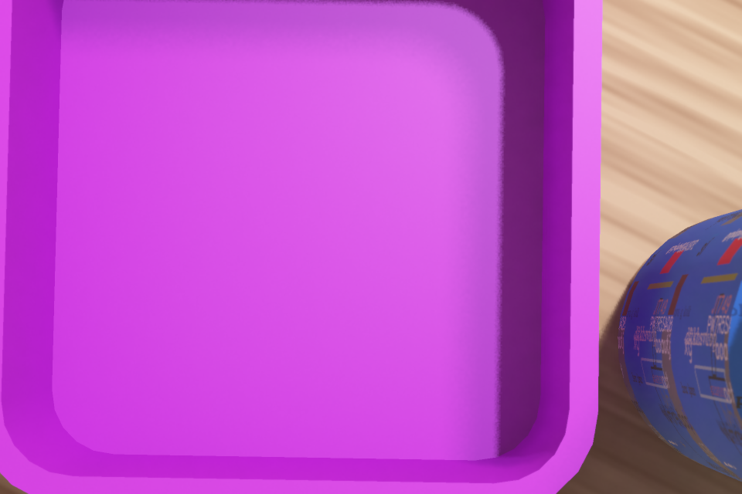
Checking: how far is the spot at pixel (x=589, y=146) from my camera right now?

0.366 meters

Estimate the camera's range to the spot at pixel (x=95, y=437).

0.422 meters

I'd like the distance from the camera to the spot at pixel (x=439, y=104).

0.426 meters

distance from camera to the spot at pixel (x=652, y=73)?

0.430 meters

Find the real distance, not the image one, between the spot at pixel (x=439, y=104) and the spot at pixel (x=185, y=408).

0.104 meters

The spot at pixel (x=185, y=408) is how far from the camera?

0.422 meters

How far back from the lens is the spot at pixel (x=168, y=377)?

0.423 meters

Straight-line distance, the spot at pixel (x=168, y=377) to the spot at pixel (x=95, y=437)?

0.025 meters

